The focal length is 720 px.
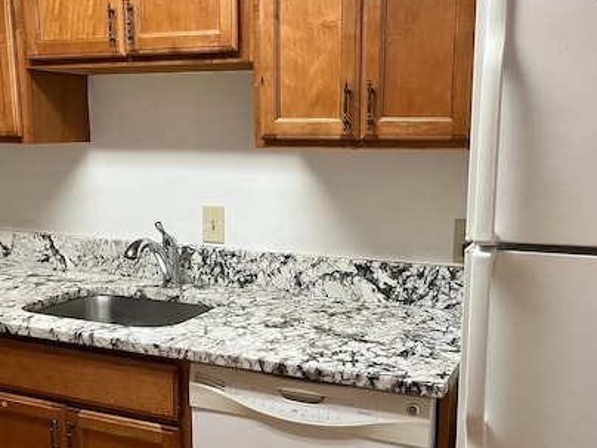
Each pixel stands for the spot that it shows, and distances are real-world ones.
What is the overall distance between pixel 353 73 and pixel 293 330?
638 millimetres

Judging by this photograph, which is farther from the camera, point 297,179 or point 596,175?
point 297,179

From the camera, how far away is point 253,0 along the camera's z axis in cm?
182

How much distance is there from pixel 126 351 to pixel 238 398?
1.02 ft

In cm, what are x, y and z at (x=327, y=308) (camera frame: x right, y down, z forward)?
(8, 24, 202)

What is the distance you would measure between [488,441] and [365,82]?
33.5 inches

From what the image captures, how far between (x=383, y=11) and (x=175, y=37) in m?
0.56

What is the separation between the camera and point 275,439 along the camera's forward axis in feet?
5.18

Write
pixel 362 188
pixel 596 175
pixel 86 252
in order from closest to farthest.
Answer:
pixel 596 175, pixel 362 188, pixel 86 252

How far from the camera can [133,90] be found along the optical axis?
7.62ft

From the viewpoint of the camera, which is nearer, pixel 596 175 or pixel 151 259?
pixel 596 175

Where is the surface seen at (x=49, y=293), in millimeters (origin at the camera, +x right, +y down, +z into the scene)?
(-756, 211, 2156)

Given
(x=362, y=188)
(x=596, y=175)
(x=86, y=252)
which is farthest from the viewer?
(x=86, y=252)

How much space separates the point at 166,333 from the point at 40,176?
1.06m

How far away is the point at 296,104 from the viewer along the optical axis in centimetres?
178

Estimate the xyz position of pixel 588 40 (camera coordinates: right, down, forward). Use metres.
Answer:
(0.48, -0.30, 1.21)

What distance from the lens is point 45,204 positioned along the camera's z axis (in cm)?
251

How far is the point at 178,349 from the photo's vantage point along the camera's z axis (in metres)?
1.64

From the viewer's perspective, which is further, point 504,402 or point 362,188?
point 362,188

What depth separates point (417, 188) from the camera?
2015 mm

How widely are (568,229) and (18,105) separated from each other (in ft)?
5.27

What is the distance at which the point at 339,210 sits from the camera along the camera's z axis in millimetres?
2105

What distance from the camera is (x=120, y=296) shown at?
224cm
